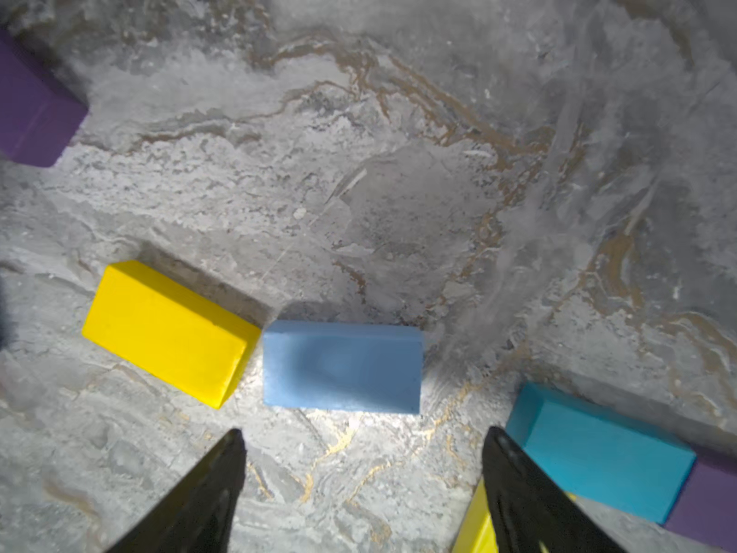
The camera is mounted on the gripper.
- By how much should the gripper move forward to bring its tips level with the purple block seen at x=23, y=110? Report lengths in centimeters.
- 5.7 centimeters
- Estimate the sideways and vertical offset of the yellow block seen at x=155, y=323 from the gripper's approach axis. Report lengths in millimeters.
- Left by 80 millimeters / up by 20 millimeters
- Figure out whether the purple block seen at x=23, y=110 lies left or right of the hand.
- Left
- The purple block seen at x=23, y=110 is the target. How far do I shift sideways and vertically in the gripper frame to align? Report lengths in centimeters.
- Left by 12.3 centimeters / up by 8.7 centimeters
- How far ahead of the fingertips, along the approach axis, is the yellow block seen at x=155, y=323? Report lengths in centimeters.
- 3.1 centimeters
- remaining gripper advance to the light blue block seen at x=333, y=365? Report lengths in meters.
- 0.025 meters
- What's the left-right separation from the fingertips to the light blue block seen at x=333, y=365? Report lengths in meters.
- Left by 0.014 meters
